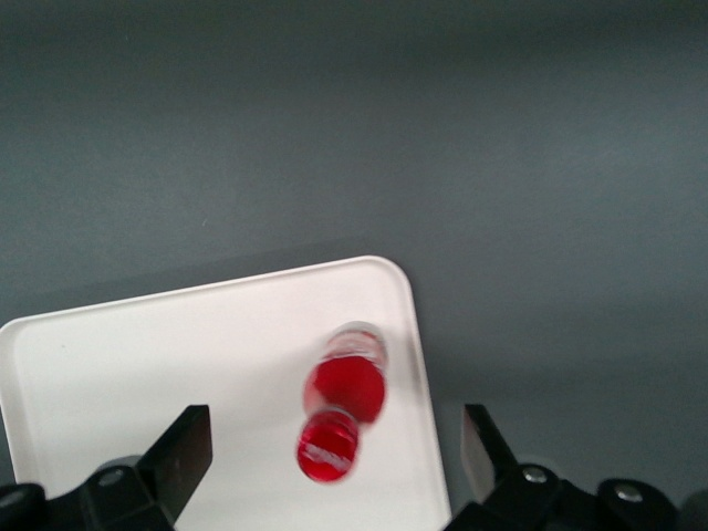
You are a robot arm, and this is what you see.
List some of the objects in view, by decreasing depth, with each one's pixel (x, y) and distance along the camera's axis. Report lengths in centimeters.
1. white tray: [82, 389]; 37.7 cm
2. red plastic bottle: [344, 394]; 23.3 cm

